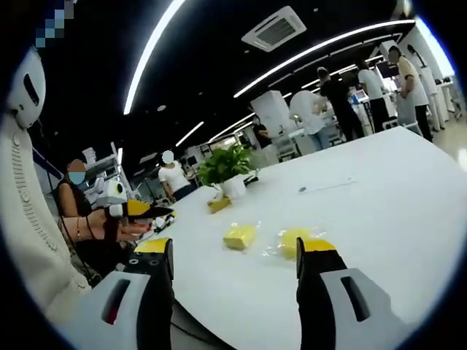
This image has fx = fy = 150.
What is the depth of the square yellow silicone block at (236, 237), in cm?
46.4
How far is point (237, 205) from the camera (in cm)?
81.2
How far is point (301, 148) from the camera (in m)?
3.121
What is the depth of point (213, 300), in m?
0.263
